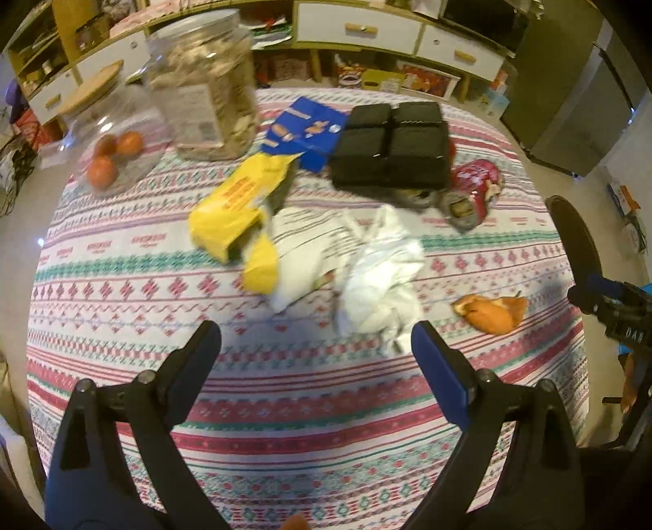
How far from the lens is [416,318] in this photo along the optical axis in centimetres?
16.5

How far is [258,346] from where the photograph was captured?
0.168m

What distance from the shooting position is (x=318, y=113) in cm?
24.4

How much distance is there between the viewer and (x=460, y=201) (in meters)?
0.201

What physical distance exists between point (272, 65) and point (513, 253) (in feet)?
3.396

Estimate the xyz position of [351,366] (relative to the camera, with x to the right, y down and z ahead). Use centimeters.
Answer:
(2.7, 7.9, 16.7)

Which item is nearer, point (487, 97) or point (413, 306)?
point (413, 306)

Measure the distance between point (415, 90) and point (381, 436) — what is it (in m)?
1.254

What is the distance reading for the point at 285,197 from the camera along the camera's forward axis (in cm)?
21.7

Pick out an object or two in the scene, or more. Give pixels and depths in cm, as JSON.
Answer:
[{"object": "patterned tablecloth", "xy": [122, 253], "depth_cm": 18.8}, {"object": "yellow box", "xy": [241, 203], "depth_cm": 18.6}, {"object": "blue packet", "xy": [306, 130], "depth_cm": 22.5}, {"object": "orange peel", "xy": [491, 312], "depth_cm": 17.0}, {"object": "tall filled jar", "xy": [203, 85], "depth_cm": 15.2}, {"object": "red snack bag", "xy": [474, 191], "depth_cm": 18.9}]

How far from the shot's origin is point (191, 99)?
163mm

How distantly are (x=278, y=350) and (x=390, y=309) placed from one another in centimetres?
8.2

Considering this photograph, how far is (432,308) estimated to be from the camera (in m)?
0.189

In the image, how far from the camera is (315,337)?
0.570ft

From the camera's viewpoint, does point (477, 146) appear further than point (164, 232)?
Yes

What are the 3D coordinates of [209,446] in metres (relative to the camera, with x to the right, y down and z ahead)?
(-0.077, 0.139, 0.132)

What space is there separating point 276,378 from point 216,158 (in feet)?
0.697

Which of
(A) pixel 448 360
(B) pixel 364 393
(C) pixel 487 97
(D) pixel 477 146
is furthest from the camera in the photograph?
(C) pixel 487 97
